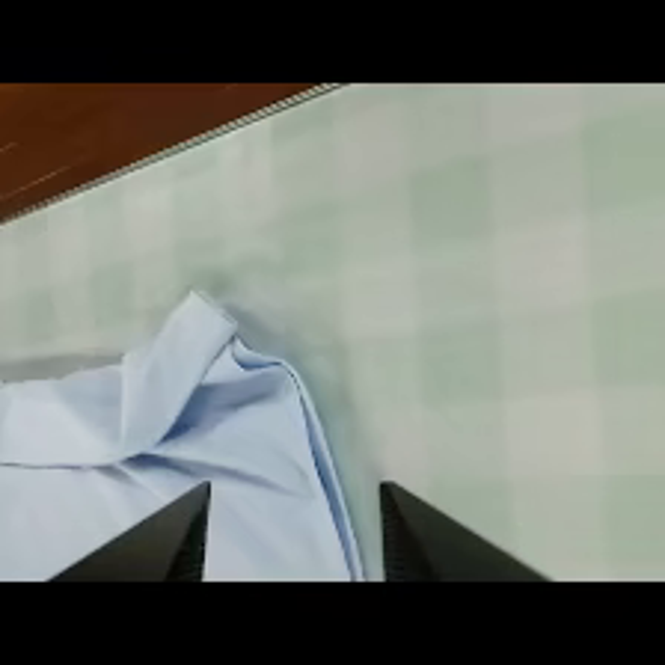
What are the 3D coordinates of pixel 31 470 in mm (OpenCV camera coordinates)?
(-191, 75, 504)

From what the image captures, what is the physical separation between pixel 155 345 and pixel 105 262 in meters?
0.071

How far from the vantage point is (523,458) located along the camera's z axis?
307 mm

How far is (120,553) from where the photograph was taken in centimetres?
14.1

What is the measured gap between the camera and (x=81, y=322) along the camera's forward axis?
0.464m

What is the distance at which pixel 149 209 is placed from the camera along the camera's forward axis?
0.425 metres

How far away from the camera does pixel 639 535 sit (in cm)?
28.4

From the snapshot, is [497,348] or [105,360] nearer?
[497,348]

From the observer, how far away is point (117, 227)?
440 millimetres

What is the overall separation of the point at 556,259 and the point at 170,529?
0.214 metres

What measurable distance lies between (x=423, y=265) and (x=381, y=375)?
0.191 ft

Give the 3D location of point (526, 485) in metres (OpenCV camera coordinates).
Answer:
(0.108, 0.052, 0.308)

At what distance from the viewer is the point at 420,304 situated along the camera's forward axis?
32.8 centimetres

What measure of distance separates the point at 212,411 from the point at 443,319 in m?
0.153

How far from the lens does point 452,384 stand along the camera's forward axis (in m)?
0.322

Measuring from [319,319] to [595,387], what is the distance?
13.9cm

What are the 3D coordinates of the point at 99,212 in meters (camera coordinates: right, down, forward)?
(-0.125, -0.104, 0.450)

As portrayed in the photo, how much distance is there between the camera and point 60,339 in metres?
0.477

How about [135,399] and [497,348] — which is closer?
[497,348]

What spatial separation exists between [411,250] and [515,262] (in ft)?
0.165
